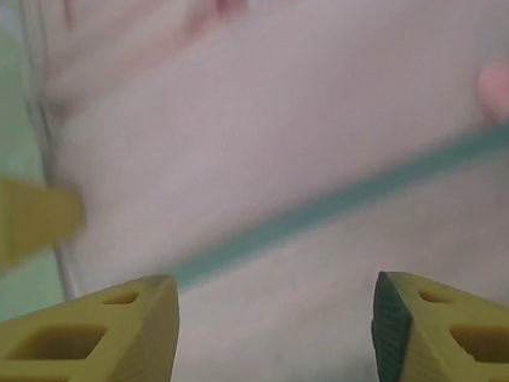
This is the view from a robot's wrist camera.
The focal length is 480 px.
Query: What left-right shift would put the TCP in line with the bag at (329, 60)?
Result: Just about 2.1 centimeters to the right.
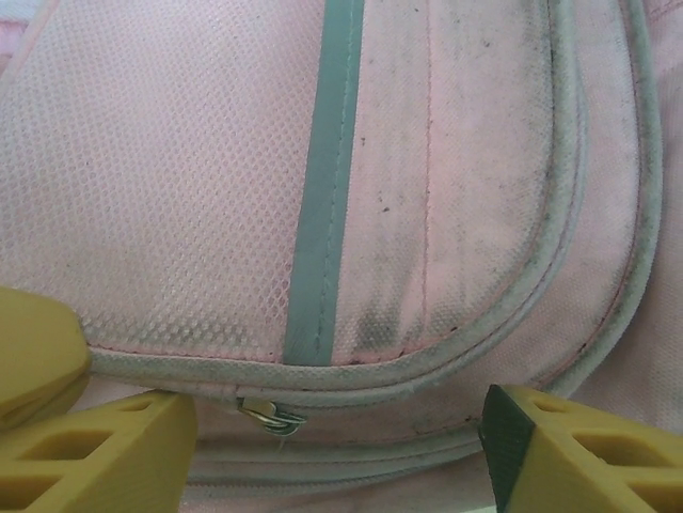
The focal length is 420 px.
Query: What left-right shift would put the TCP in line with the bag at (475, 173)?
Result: Just about 3.2 centimeters to the right.
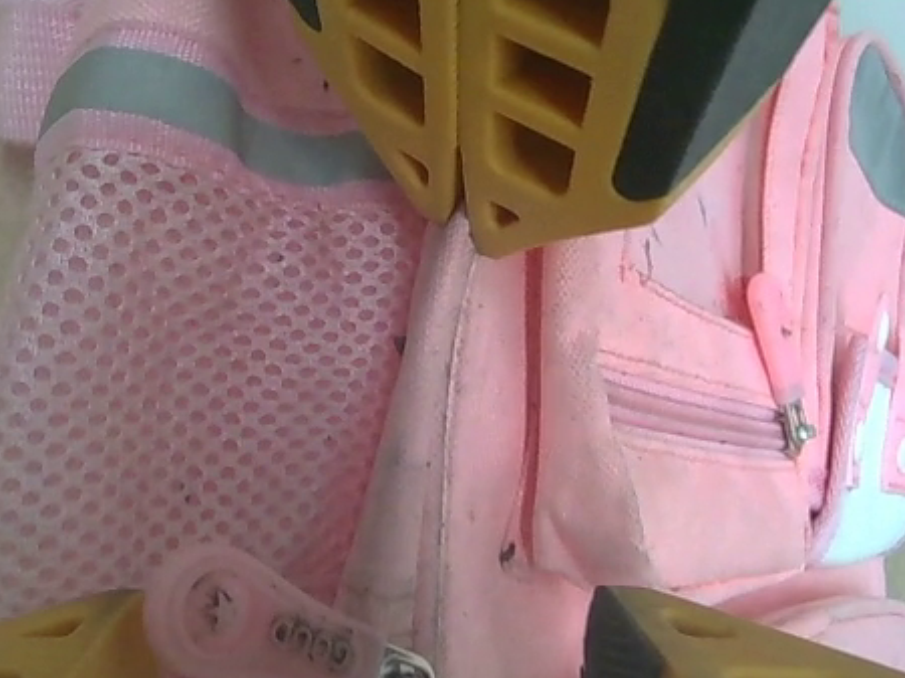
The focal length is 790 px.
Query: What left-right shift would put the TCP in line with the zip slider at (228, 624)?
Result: Just about 1.7 centimeters to the left.
